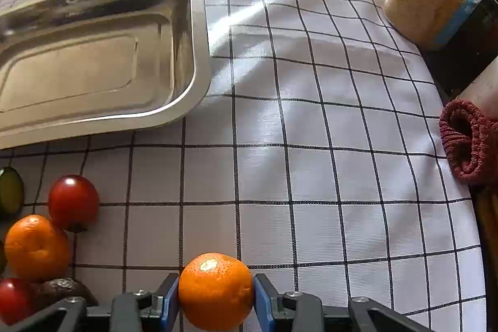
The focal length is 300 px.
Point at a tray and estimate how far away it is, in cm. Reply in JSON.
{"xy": [199, 21], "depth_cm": 20.2}
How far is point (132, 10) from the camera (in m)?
0.241
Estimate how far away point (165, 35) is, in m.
0.236
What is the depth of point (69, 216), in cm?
16.5
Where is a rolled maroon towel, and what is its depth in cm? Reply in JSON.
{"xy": [472, 140], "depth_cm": 18.0}
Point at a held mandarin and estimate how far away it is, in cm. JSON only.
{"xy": [215, 291], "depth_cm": 12.2}
